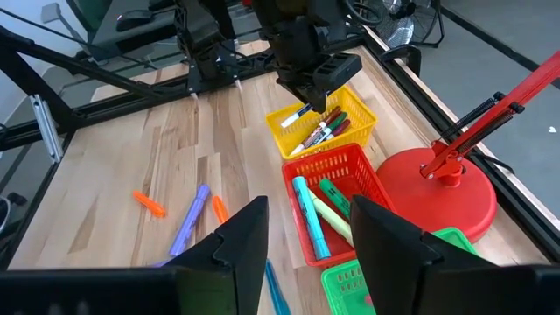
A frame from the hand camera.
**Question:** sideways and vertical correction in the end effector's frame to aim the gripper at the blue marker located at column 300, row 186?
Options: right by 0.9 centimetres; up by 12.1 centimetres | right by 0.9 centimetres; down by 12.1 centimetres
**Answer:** right by 0.9 centimetres; down by 12.1 centimetres

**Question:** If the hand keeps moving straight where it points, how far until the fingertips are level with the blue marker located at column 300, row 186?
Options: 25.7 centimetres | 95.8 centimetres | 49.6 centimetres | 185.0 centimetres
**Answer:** 25.7 centimetres

